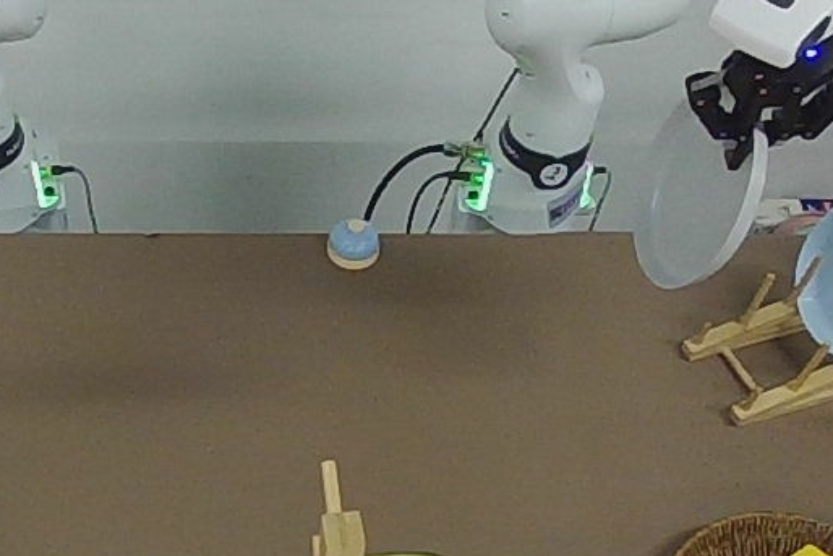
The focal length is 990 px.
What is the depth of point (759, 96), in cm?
78.7
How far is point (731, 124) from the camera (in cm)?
83.7
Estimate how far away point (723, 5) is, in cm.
69.6
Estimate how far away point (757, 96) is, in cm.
78.7
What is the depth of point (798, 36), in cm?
67.2
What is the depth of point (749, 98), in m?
0.798
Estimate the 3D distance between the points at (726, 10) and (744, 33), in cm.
2.3
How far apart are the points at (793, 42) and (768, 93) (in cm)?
11.8
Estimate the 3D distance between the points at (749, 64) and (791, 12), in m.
0.085
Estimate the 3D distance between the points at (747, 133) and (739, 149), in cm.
2.2
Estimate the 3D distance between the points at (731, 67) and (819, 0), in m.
0.120
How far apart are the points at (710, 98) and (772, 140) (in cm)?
7.7
